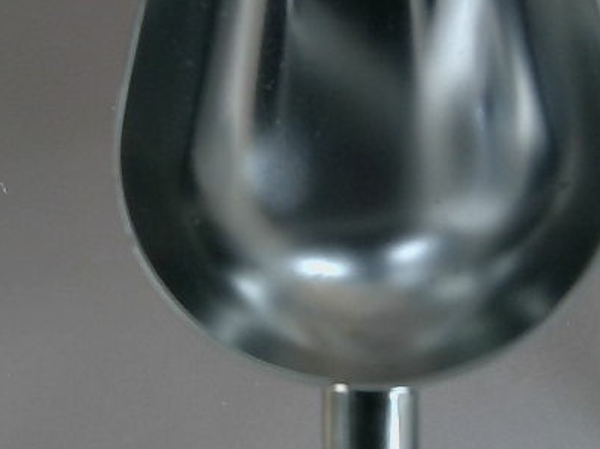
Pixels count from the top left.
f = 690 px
Can you see whether point <597, 208> or point <331, 30> is farther from the camera? Tell me briefly.
Answer: Point <597, 208>, by depth.
I want to know how far point <40, 298> is from point <377, 375>. Report lengths in m. Answer in a sentence.
Answer: I'd say 0.262 meters.
What depth would a depth sensor at the camera report for point <40, 298>? Report lengths in m. Answer in a sentence.
Answer: The depth is 0.342 meters.
For this image, is point <377, 375> less than 0.3 meters away from the camera? Write 1 for yes and 0 for no.
Answer: 1
Need to know the nearer one: point <358, 222> or point <32, 185>. Tell me briefly.
Answer: Point <358, 222>, I think.
Please report the distance between the lens and point <438, 397>. Report lengths in m. Tell me briefly.
Answer: About 0.373 meters.
